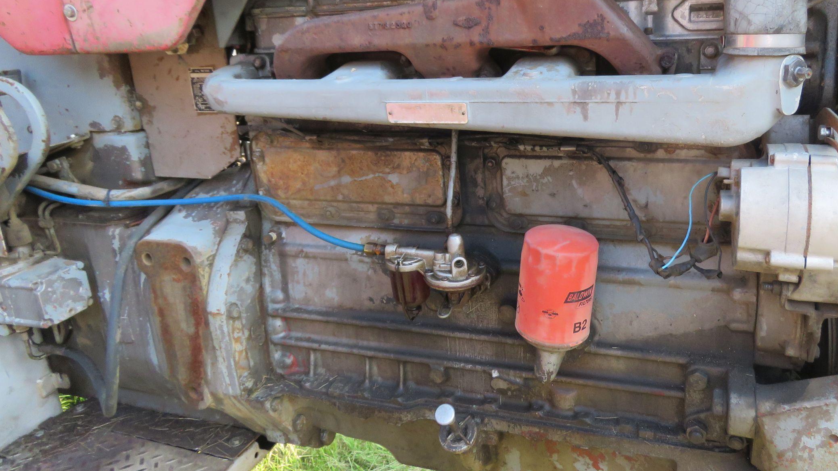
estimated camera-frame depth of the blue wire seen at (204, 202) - 1.08 m
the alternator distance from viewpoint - 0.72 m
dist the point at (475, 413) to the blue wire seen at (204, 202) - 0.51 m
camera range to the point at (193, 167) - 1.09 m
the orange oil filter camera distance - 0.82 m
